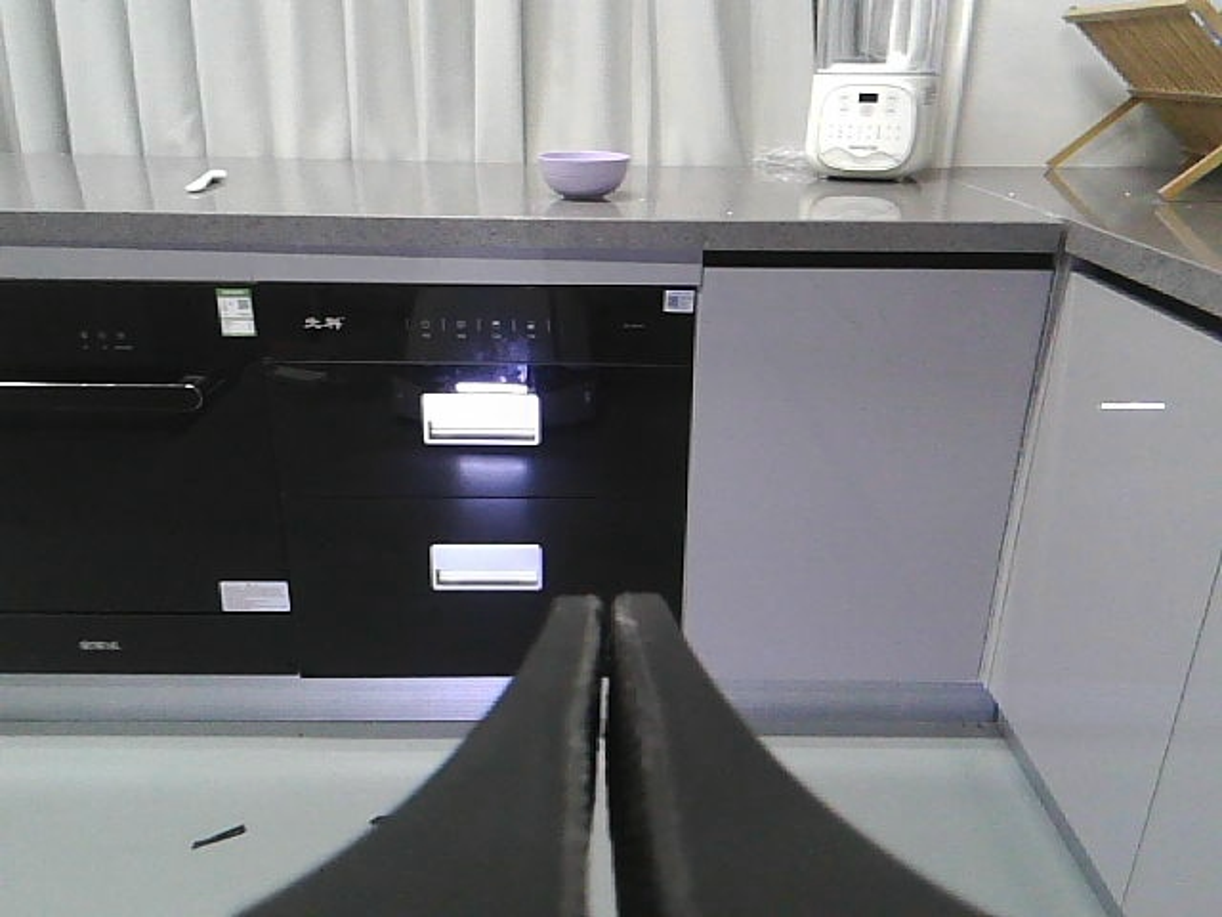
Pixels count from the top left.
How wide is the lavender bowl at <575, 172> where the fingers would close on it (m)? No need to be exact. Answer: 0.06 m
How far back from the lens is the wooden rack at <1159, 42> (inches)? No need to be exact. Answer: 57 in
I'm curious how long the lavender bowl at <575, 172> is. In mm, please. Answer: 112 mm
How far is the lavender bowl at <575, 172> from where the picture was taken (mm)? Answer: 1308 mm
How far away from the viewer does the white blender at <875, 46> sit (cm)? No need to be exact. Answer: 160 cm
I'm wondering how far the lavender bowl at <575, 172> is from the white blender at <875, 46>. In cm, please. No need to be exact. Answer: 64 cm
